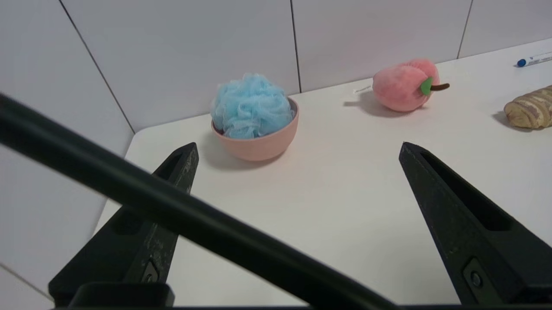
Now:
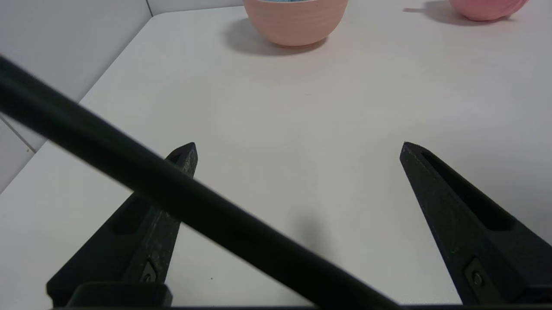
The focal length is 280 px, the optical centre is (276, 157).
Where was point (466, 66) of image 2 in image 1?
[396, 162]
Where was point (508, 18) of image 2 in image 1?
[421, 107]
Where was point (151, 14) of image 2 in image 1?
[133, 132]
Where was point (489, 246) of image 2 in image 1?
on the gripper
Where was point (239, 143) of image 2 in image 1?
[231, 270]
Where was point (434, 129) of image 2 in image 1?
[377, 233]
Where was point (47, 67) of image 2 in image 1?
[62, 224]
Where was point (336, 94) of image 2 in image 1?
[300, 206]
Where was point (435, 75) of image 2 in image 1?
[374, 176]
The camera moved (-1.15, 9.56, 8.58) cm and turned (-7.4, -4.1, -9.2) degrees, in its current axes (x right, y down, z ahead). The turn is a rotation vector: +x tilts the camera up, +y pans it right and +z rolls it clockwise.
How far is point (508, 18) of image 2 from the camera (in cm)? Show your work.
Match in image 1: (421, 107)
Lens distortion: small
Without the rotation = (421, 107) rotated by (7.4, 4.1, 9.2) degrees = (462, 93)
Disparity in y = 93 - 18 = 75 px
Pixels from centre = 93 - 157 = -64 px
Depth = (focal length · move down - pixels from centre · move ahead) / disparity = (280 · 9.56 - (-64) · 8.58) / 75 = (2676.8 - (-549.12)) / 75 = 3225.92 / 75 = 43.0 cm
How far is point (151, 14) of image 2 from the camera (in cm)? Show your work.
Match in image 1: (133, 132)
Lens distortion: small
Without the rotation = (133, 132) rotated by (7.4, 4.1, 9.2) degrees = (163, 75)
Disparity in y = 75 - 14 = 61 px
Pixels from centre = 75 - 157 = -82 px
Depth = (focal length · move down - pixels from centre · move ahead) / disparity = (280 · 9.56 - (-82) · 8.58) / 61 = (2676.8 - (-703.56)) / 61 = 3380.36 / 61 = 55.4 cm
